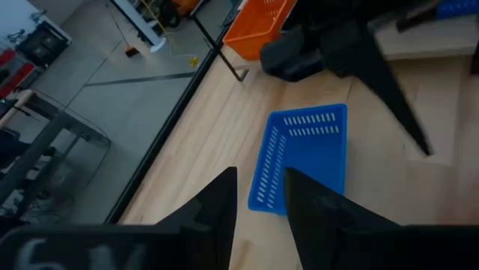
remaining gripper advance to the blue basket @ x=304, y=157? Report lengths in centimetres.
I'd say 24.0 cm.
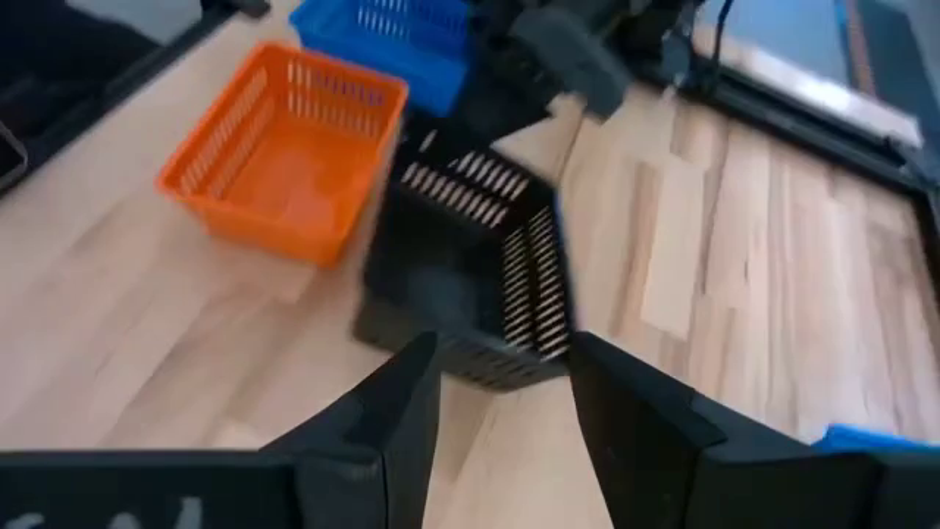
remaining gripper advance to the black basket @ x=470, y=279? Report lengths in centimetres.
I'd say 22.4 cm.
